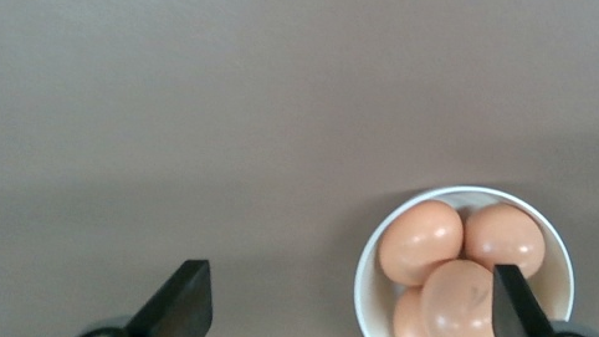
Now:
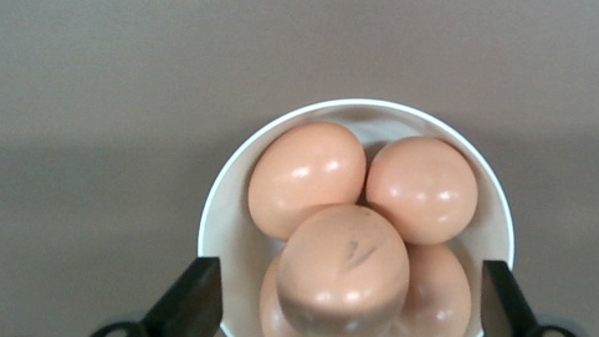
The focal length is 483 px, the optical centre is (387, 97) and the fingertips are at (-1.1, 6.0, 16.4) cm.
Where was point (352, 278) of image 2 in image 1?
[476, 312]
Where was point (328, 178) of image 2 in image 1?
[439, 241]
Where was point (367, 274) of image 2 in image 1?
[485, 308]
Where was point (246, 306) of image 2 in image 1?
[385, 332]
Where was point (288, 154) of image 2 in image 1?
[408, 226]
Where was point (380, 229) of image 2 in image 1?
[485, 276]
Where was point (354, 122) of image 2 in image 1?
[448, 195]
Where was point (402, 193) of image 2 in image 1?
[492, 248]
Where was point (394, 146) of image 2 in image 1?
[481, 212]
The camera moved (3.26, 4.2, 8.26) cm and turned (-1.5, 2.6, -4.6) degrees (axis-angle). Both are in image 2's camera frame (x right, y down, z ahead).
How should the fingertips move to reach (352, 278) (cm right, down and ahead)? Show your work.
In image 1: (476, 312)
Lens distortion: small
With the camera's turn undone = (476, 312) rotated by (1.5, -2.6, 4.6) degrees = (436, 301)
Shift in x = 436 - 352 = 84 px
Pixels from centre = 436 - 387 = 49 px
Depth = (focal length × move right - pixels from centre × move ahead) / shift = (483 × 3.26 - 49 × 8.26) / 84 = (1574.58 - 404.74) / 84 = 1169.84 / 84 = 13.9 cm
Right of the camera = (x - centre x) × depth / focal length = (352 - 387) × 13.9 / 483 = -1.0 cm
Down from the camera = (y - centre y) × depth / focal length = (278 - 97) × 13.9 / 483 = 5.2 cm
Offset = (right, down, depth) - fingertips = (-1.0, 5.2, 13.9) - (-1.1, 6.0, 16.4) = (0.1, -0.8, -2.5) cm
Between the fingers? maybe
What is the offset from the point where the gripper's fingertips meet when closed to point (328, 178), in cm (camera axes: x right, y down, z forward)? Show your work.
In image 1: (439, 241)
Lens distortion: small
With the camera's turn undone = (439, 241) rotated by (1.5, -2.6, 4.6) degrees = (406, 230)
Shift in x = 406 - 328 = 78 px
Pixels from centre = 406 - 387 = 19 px
Depth = (focal length × move right - pixels from centre × move ahead) / shift = (483 × 3.26 - 19 × 8.26) / 78 = (1574.58 - 156.94) / 78 = 1417.64 / 78 = 18.2 cm
Right of the camera = (x - centre x) × depth / focal length = (328 - 387) × 18.2 / 483 = -2.2 cm
Down from the camera = (y - centre y) × depth / focal length = (178 - 97) × 18.2 / 483 = 3.1 cm
Offset = (right, down, depth) - fingertips = (-2.2, 3.1, 18.2) - (-1.1, 6.0, 16.4) = (-1.1, -2.9, 1.8) cm
Between the fingers? no
